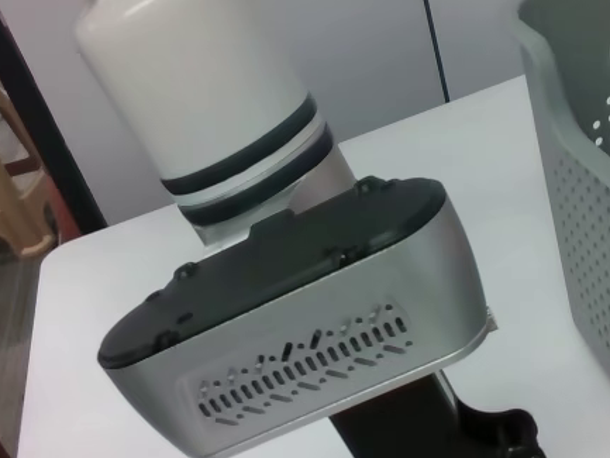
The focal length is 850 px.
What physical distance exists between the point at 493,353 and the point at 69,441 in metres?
0.27

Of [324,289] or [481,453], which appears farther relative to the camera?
[481,453]

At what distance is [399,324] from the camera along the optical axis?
23.4 cm

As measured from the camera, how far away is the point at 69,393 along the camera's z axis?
1.962 feet

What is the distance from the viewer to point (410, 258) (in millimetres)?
225

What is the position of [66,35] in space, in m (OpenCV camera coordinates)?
(-0.220, -0.179, 0.822)

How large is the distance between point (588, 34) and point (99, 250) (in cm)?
47.0

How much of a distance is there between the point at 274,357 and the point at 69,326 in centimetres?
46.5

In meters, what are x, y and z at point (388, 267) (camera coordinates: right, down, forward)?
(0.022, 0.010, 0.225)

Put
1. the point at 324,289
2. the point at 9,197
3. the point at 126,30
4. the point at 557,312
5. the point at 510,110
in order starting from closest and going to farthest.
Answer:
the point at 324,289, the point at 126,30, the point at 557,312, the point at 510,110, the point at 9,197

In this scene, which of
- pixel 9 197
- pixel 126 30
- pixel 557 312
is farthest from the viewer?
pixel 9 197

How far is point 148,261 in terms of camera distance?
72.0cm

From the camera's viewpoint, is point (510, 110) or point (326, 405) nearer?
point (326, 405)

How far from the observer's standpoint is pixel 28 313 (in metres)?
2.16

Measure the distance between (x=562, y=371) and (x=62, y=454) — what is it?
312 millimetres

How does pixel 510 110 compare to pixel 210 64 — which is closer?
pixel 210 64

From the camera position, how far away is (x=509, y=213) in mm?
616

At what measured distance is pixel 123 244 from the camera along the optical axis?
757 millimetres

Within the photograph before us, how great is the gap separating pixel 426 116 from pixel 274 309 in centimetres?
58.4

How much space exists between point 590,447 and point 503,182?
27.6 cm

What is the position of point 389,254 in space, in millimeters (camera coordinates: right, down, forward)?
(22, 7, 224)

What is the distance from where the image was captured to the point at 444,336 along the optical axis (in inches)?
9.26

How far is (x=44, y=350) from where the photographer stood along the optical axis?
2.141 feet
